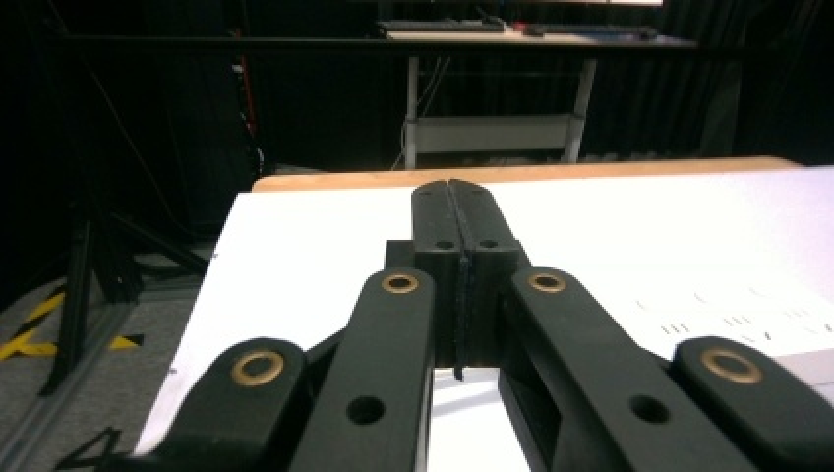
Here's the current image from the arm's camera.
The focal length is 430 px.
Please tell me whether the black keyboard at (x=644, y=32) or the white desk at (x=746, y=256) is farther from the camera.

black keyboard

